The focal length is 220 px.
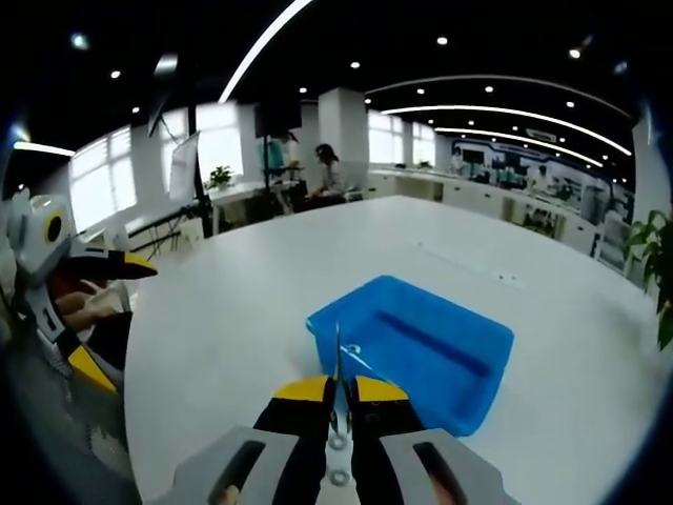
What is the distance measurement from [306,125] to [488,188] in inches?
152.23

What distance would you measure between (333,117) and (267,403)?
442.8 centimetres

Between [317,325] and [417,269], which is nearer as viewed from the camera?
[317,325]

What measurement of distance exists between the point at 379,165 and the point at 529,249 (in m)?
5.419

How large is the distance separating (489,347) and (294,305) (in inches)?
9.66

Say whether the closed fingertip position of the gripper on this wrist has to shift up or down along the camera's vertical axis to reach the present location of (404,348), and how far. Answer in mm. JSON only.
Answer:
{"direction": "down", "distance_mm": 22}

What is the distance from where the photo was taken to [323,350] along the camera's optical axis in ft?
0.643

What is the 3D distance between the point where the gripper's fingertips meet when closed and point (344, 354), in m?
0.050

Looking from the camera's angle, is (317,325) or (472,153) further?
(472,153)

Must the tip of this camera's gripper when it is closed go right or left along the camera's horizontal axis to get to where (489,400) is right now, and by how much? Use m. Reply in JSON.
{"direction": "right", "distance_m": 0.097}

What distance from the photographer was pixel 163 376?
17.3 centimetres

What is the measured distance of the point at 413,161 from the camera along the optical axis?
17.625 ft

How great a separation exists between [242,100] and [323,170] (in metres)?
3.196

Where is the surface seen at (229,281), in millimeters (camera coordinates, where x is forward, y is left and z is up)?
(361, 194, -20)

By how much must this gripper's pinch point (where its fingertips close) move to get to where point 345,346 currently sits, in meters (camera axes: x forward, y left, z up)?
(0.099, -0.003, -0.019)

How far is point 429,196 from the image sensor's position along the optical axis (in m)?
3.493

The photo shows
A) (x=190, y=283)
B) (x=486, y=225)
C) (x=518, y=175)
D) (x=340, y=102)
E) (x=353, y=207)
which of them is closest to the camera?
(x=190, y=283)

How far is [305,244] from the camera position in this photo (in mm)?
503

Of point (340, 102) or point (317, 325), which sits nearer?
point (317, 325)

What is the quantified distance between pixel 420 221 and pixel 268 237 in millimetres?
451

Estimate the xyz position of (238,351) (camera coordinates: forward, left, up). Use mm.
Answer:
(221, 114, -92)

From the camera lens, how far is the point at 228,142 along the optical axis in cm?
347.0

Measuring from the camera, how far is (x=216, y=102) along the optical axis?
294.0 centimetres

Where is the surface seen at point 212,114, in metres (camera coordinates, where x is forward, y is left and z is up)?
(3.021, 2.456, 3.035)

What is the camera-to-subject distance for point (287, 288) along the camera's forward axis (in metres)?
0.338

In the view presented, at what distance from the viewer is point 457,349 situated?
0.665 ft

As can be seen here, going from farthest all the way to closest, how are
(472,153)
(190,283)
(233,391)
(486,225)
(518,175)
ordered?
(472,153) → (518,175) → (486,225) → (190,283) → (233,391)
